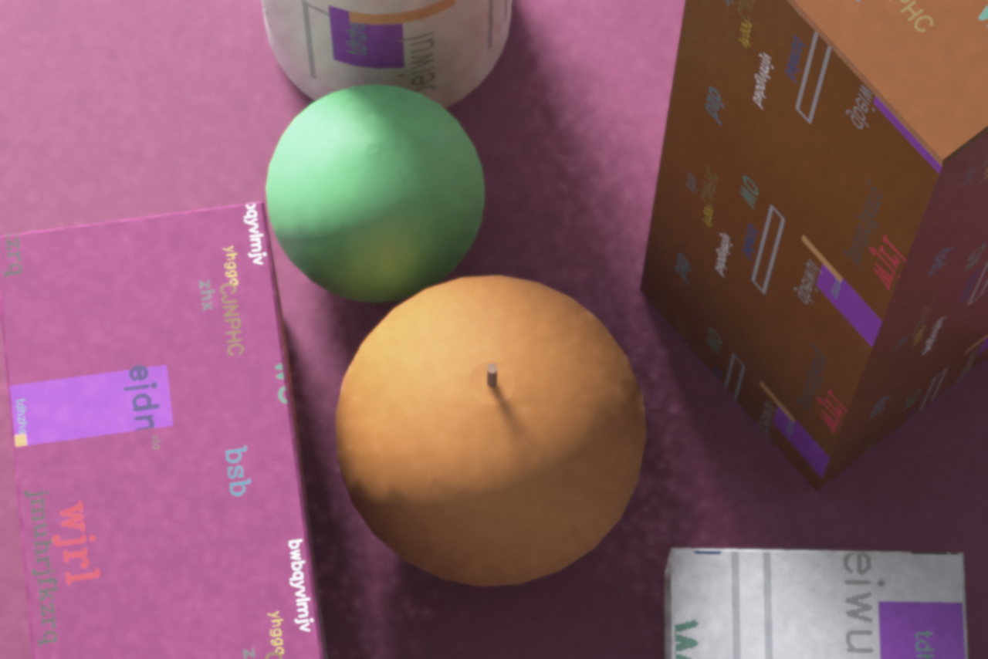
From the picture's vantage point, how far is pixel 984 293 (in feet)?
2.22

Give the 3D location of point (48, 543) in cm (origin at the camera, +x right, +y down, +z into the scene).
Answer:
(-10.3, 4.9, 65.2)

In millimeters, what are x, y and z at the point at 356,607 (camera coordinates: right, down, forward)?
(-35, 72, 726)

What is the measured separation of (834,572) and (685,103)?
0.444 ft

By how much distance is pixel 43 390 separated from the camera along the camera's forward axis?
2.183ft

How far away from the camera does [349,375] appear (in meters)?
0.70

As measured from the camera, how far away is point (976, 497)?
0.74 meters

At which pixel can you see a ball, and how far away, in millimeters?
[375, 193], 708 millimeters

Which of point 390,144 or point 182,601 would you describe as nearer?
point 182,601

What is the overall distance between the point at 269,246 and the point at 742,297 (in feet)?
0.38

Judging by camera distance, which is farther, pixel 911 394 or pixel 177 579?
pixel 911 394

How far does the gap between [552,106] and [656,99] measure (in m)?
0.03

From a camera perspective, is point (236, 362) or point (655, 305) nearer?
point (236, 362)

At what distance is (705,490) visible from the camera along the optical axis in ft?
2.42

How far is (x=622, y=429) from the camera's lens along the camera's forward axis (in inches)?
26.94

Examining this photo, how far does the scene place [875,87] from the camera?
0.55 metres

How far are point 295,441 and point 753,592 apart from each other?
0.12 metres

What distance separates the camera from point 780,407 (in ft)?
2.36
